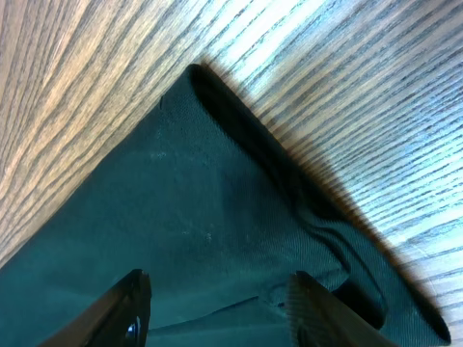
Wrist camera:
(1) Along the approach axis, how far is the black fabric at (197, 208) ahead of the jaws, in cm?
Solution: The black fabric at (197, 208): 6.5cm.
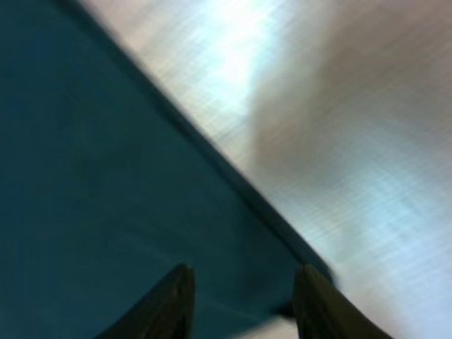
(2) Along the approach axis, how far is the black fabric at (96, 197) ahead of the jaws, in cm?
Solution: The black fabric at (96, 197): 8.9cm.
